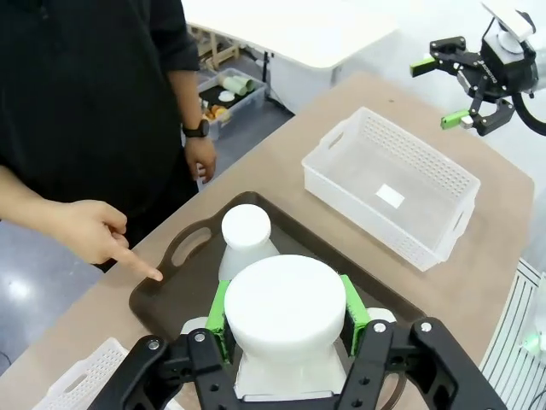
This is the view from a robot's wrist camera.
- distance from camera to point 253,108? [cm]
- Approximately 192.0cm
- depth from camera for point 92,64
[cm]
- Approximately 34.1cm
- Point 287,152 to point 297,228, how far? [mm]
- Approximately 188mm
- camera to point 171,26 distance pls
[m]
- Approximately 0.468m
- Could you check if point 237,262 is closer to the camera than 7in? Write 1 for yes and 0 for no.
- 0
